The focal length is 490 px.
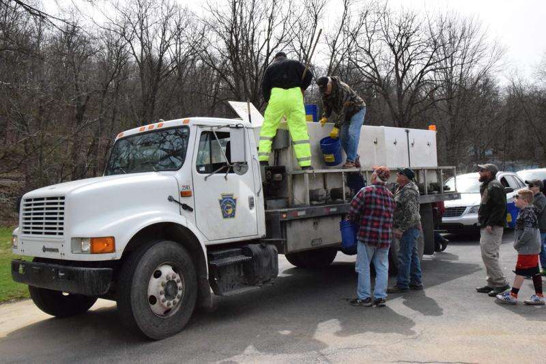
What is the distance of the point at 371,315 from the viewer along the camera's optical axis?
6059 millimetres

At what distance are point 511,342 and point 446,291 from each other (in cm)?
240

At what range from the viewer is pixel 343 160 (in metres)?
8.03

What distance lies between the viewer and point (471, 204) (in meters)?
12.6

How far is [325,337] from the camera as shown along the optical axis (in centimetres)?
520

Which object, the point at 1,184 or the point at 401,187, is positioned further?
the point at 1,184

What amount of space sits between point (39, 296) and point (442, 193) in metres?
7.40

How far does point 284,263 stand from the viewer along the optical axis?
10.3 metres

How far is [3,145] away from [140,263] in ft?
47.0

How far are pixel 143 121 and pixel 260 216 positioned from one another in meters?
15.7

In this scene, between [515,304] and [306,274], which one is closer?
[515,304]

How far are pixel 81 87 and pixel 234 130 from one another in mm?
14456

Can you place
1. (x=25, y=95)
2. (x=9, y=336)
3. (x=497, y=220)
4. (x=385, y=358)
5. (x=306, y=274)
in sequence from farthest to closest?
(x=25, y=95), (x=306, y=274), (x=497, y=220), (x=9, y=336), (x=385, y=358)

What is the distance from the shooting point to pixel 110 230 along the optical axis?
491cm

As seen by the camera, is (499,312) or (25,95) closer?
(499,312)

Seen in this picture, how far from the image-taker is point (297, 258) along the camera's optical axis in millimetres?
9438

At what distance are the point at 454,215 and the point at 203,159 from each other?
29.0ft

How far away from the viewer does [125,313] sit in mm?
4938

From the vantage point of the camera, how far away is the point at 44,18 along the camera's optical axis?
10.8 m

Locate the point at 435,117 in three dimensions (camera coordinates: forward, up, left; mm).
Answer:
(33625, 4457, -11190)

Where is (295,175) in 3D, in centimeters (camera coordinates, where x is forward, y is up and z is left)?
(700, 10, -32)

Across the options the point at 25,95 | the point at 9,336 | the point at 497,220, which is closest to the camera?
the point at 9,336

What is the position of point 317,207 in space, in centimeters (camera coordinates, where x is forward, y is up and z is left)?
(700, -36, -64)
